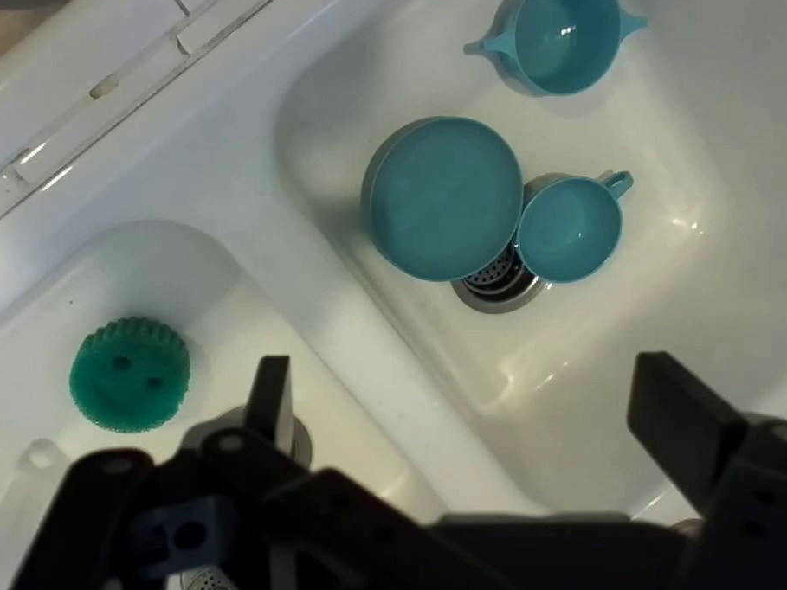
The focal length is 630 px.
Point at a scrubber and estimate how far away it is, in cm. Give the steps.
Position in the image: (130, 377)
Endpoints: (118, 432), (142, 316)
Size in pixels = sqrt((142 - 118)**2 + (432 - 316)**2) = 118 px
Physical size ~ 10.5 cm
Depth = focal length * physical size / size in pixels = 630 * 10.5 / 118 = 56.1 cm
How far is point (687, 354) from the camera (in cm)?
59.9
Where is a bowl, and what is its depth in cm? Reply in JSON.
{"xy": [446, 199], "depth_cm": 57.4}
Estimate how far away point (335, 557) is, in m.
0.082
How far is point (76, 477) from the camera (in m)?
0.104
